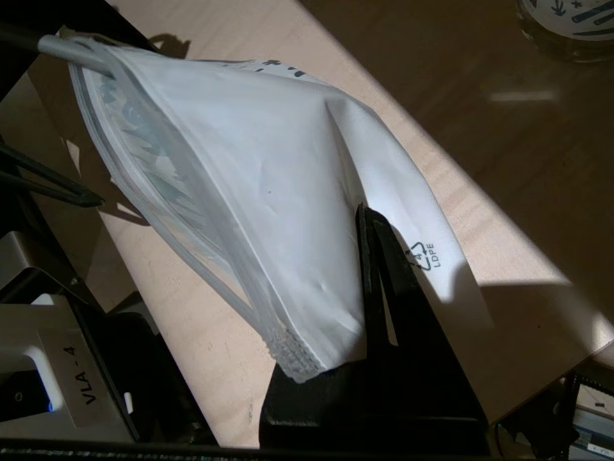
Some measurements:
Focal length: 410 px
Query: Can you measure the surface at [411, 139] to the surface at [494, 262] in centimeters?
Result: 7.7 centimetres
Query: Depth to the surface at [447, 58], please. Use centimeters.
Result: 22.3 centimetres
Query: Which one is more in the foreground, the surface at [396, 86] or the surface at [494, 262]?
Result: The surface at [494, 262]
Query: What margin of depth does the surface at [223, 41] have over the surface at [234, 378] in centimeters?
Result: 5.2 centimetres
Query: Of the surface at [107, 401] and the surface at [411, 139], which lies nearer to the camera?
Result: The surface at [411, 139]
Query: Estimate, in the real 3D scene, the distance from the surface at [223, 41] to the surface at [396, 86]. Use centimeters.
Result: 12.9 centimetres
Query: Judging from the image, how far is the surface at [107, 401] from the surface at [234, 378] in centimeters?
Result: 22.7 centimetres
